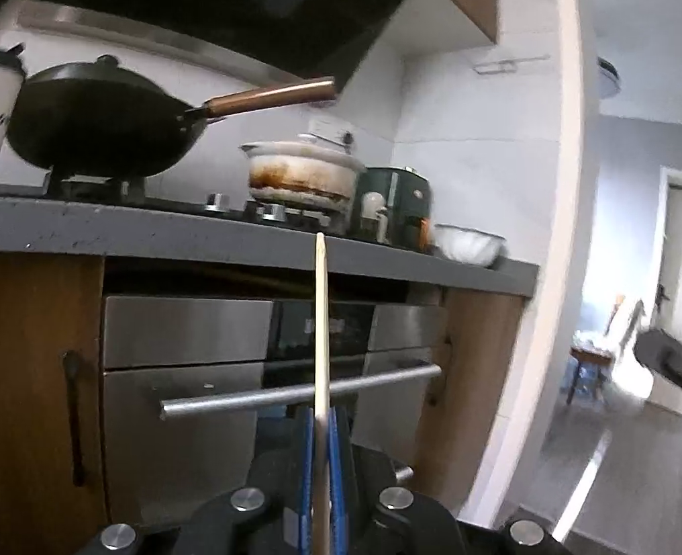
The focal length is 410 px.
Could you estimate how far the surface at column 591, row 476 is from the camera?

Measured from the camera, the surface at column 591, row 476 is 1.565 meters away.

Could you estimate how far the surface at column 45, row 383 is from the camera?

Measured from the camera, the surface at column 45, row 383 is 0.310 meters away.

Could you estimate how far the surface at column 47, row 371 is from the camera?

Measured from the camera, the surface at column 47, row 371 is 0.311 meters away.

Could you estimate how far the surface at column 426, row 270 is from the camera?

Measured from the camera, the surface at column 426, row 270 is 0.662 meters away.

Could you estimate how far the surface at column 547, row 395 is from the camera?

Measured from the camera, the surface at column 547, row 395 is 1.096 meters away.

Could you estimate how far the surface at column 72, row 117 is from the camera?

Measured from the camera, the surface at column 72, row 117 is 0.433 meters away.

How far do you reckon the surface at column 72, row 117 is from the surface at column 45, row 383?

Straight-line distance, the surface at column 72, row 117 to the surface at column 45, row 383: 0.347 meters.

